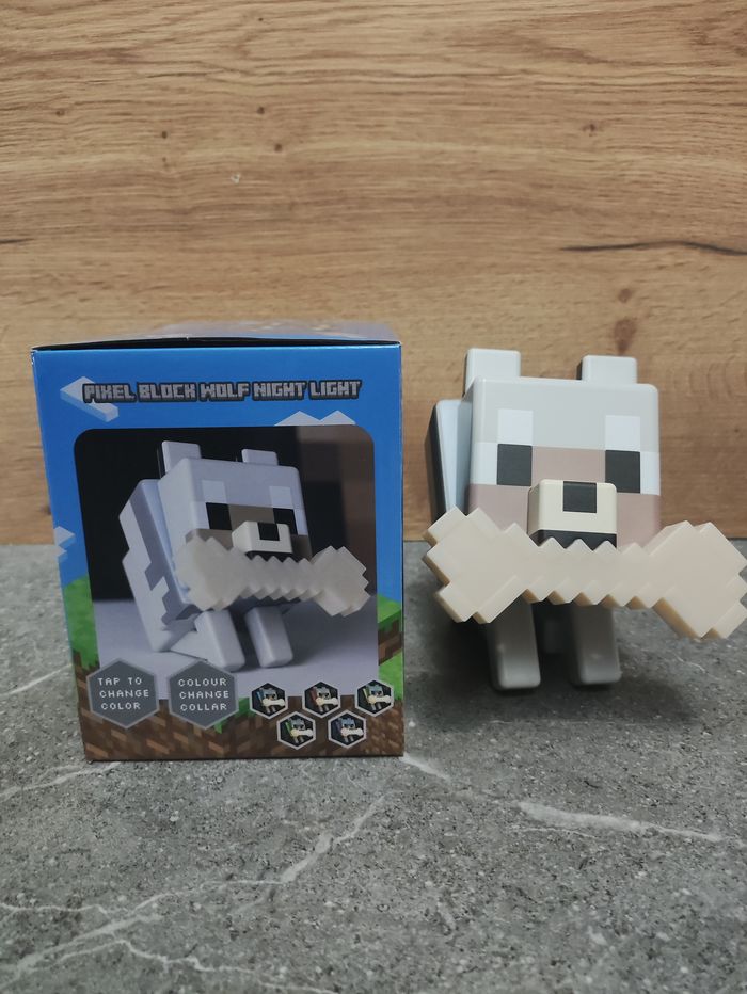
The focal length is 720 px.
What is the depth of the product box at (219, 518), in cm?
31.9
